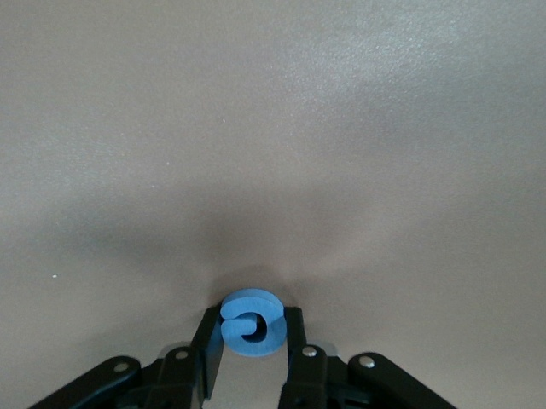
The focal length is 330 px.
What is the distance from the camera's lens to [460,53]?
0.14 meters

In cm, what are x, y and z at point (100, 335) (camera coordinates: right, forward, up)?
(-8.6, 16.2, -6.4)

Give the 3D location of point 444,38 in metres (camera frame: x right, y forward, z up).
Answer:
(0.070, 0.136, 0.070)

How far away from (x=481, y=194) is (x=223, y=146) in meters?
0.12

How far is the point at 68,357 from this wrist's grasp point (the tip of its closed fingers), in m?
0.09

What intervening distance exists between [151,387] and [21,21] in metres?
0.15

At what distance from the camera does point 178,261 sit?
15.4 centimetres

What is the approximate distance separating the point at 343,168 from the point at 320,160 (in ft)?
0.04

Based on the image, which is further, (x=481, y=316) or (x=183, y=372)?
(x=481, y=316)

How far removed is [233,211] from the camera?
150mm

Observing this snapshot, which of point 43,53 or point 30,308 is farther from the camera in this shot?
point 30,308

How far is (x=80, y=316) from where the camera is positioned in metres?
0.16

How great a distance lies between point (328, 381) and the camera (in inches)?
4.09

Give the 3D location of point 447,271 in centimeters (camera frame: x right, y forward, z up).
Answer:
(8.1, 15.5, -3.1)

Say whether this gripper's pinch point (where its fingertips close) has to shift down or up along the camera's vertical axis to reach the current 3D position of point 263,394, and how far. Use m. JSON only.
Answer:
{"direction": "down", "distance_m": 0.037}

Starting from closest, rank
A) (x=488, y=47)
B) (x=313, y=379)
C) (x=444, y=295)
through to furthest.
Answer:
(x=313, y=379)
(x=488, y=47)
(x=444, y=295)

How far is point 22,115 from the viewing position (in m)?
0.14

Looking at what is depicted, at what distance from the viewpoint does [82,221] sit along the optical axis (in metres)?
0.15

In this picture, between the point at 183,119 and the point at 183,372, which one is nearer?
the point at 183,372

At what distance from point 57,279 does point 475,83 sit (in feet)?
0.69

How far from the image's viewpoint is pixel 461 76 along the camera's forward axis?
139 mm

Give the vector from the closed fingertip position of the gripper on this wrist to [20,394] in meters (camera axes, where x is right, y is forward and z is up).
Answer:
(-0.119, 0.005, -0.037)

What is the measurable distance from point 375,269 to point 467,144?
0.07m

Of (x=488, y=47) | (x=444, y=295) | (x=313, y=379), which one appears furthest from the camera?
(x=444, y=295)

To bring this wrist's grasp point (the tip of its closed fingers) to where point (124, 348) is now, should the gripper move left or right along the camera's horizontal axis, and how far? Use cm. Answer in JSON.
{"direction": "left", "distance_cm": 6.4}

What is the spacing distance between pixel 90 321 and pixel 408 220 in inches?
6.28

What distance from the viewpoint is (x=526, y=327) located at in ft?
0.52
